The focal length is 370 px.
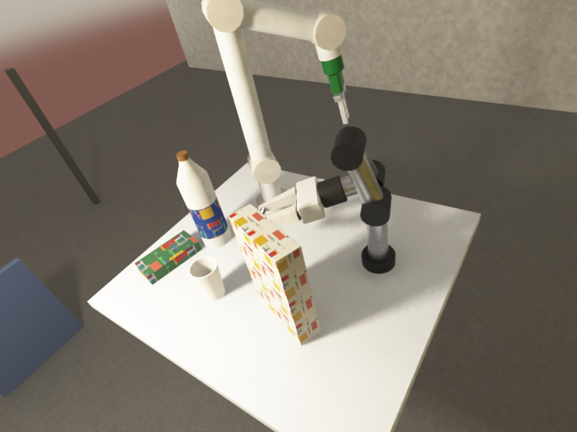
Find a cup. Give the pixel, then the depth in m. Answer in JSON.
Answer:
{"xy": [209, 281], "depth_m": 0.919}

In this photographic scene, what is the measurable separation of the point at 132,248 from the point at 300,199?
205.3 cm

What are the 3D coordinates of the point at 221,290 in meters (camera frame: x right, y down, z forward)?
(-0.174, 0.195, 0.971)

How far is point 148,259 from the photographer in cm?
109.5

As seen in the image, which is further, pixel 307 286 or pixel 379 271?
pixel 379 271

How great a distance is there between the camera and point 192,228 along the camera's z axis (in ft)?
4.034

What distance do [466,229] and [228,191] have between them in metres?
0.790

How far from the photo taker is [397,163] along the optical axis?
278.9cm

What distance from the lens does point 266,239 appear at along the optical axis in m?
0.705

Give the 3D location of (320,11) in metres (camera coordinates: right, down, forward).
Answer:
(0.083, -0.531, 0.962)

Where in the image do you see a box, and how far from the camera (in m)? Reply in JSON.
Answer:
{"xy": [277, 271], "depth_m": 0.679}

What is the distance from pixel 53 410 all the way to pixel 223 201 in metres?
1.405

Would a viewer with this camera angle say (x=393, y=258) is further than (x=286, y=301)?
Yes

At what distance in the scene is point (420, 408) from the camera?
1.488 metres

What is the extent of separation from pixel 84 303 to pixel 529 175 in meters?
2.938

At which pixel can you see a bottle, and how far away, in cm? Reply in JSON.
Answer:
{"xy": [202, 202], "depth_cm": 102.4}

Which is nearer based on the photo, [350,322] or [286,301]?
[286,301]

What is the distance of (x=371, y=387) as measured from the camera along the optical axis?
736 mm

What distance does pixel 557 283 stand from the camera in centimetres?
179.5

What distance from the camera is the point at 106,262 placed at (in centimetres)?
254.2
